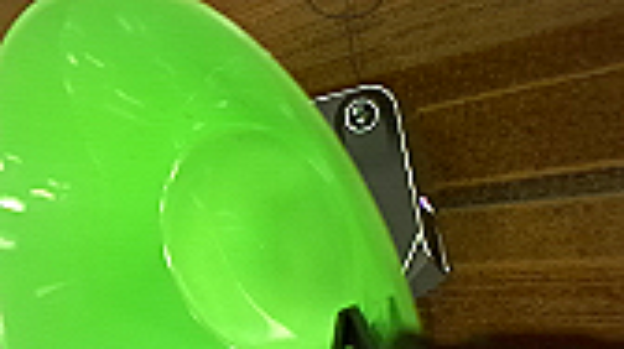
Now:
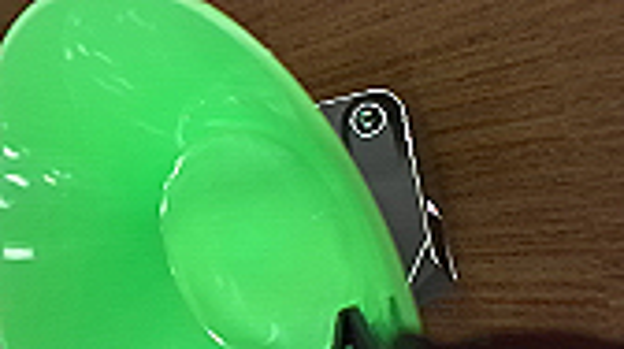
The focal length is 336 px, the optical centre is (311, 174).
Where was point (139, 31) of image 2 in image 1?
out of view
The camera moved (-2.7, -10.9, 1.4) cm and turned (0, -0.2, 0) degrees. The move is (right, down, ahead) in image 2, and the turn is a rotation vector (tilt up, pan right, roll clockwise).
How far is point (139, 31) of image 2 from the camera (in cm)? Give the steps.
In image 1: out of view, so can't triangulate
Depth: about 13.7 cm
